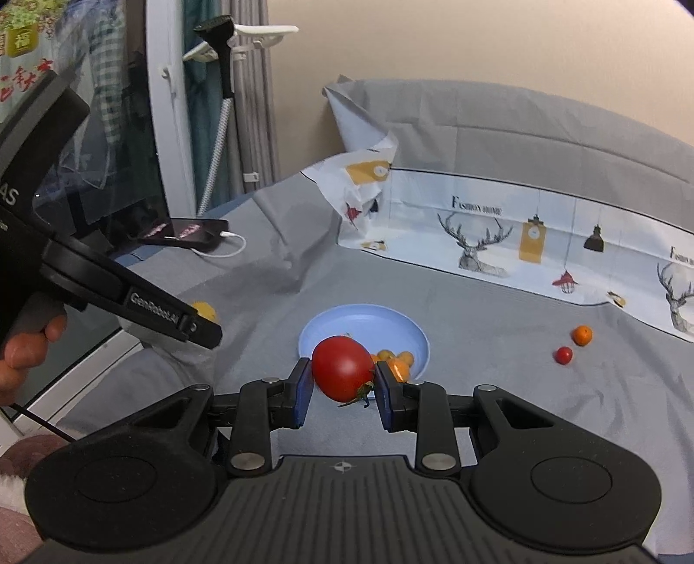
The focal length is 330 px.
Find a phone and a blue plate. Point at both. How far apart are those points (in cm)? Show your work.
Phone: at (198, 234), depth ≈ 46.9 cm
Blue plate: at (379, 328), depth ≈ 53.3 cm
Difference across the image ≈ 32.3 cm
Depth difference = 53.3 − 46.9 = 6.4 cm
Distance = √(difference across the image² + depth difference²) = √(32.3² + 6.4²) = 32.9 cm
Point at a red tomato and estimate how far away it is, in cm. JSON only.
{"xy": [341, 365], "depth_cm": 12.9}
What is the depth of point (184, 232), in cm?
47.3
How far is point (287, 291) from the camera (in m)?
0.605
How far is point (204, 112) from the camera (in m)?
0.892
